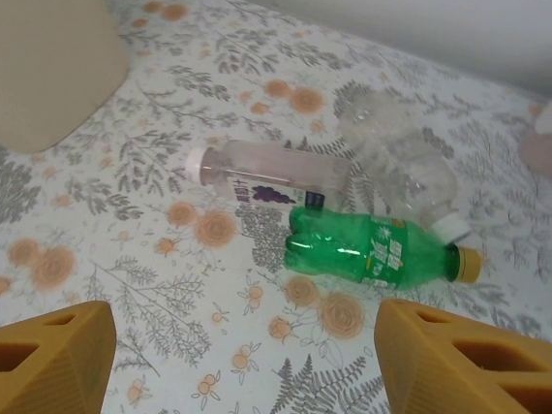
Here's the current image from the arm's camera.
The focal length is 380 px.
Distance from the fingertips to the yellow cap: 28.7 centimeters.
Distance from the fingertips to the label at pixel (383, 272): 24.5 centimeters.
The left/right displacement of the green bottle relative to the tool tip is 9.6 centimeters right.
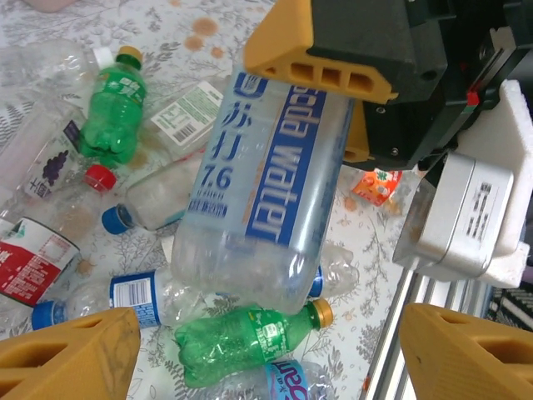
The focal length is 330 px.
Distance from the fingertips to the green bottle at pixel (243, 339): 24.0 centimeters.
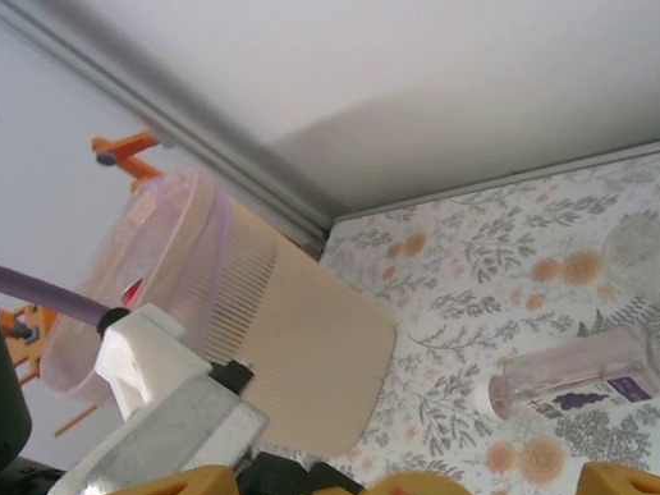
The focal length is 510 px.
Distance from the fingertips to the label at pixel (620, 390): 33.7 centimeters.
